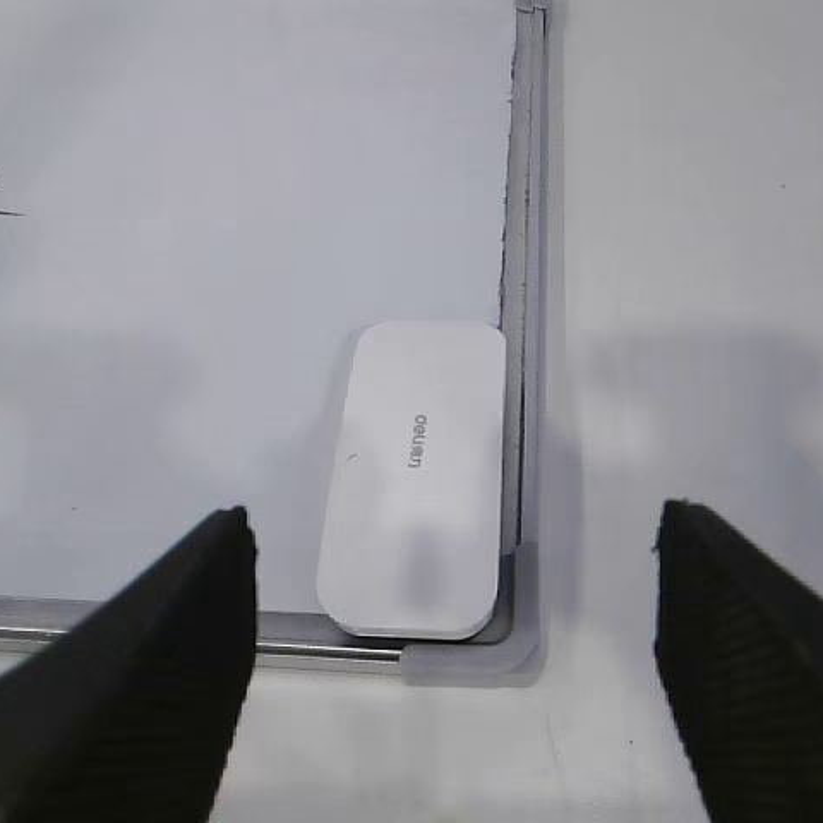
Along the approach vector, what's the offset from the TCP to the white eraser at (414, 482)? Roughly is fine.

18 cm

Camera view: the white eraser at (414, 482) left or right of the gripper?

left

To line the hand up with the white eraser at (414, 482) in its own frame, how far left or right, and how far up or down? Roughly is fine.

1 cm to the left / 10 cm down

